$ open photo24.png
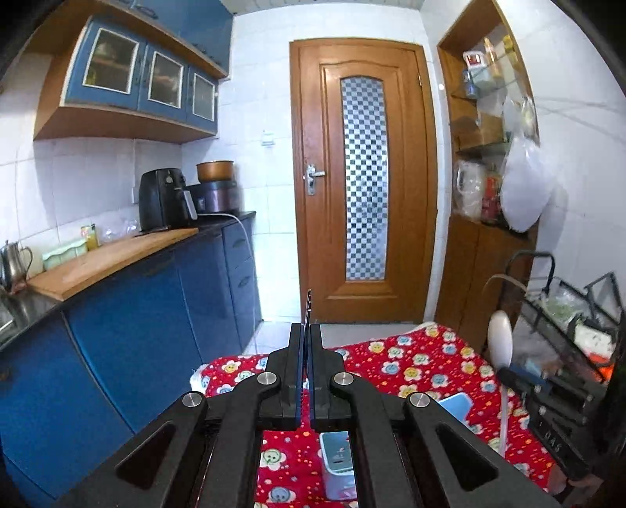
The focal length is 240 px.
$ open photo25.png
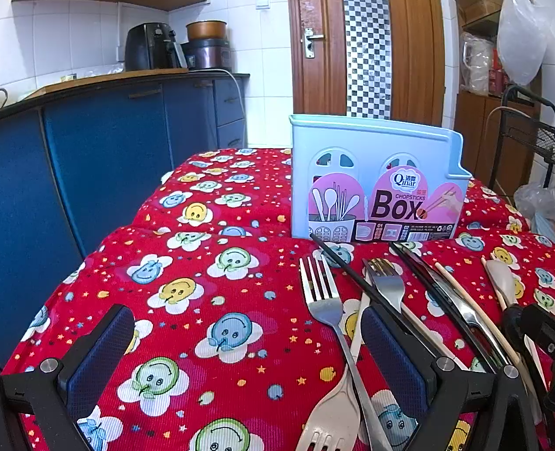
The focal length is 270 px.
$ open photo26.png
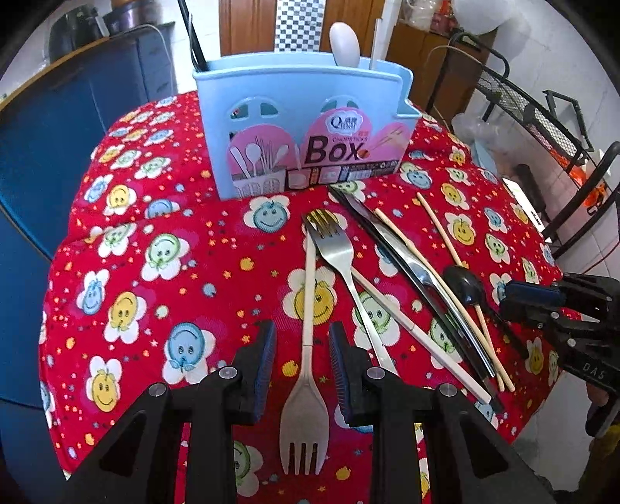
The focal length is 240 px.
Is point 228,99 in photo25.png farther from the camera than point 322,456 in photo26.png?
yes

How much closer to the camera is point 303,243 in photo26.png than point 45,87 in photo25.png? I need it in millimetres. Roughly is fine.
177

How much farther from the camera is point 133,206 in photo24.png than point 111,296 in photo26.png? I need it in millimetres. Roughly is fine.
875

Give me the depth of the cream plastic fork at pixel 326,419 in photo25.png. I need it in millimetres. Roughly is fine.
104

